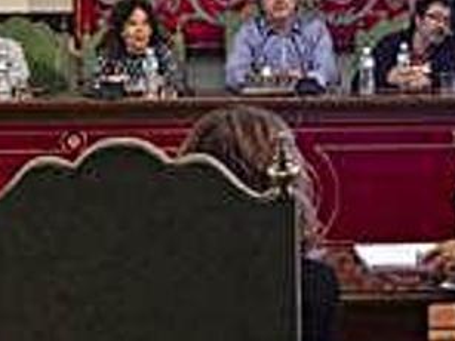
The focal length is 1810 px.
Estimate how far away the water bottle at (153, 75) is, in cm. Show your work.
Edge pixels: (149, 47), (154, 97)
Actual size ≈ 19.7 cm
Apparent size = sqrt((154 - 149)^2 + (97 - 47)^2) = 50 px
Distance from the camera = focal length * actual size / apparent size = 1810 * 19.7 / 50 = 713.1 cm
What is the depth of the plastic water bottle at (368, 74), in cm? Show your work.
Edge pixels: (366, 46), (366, 95)
Actual size ≈ 19.8 cm
Apparent size = 95 - 46 = 49 px
Distance from the camera = focal length * actual size / apparent size = 1810 * 19.8 / 49 = 731.4 cm
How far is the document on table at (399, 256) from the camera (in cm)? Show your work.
Edge pixels: (353, 246), (435, 246)
Actual size ≈ 16.4 cm
Apparent size = 435 - 353 = 82 px
Distance from the camera = focal length * actual size / apparent size = 1810 * 16.4 / 82 = 362.0 cm
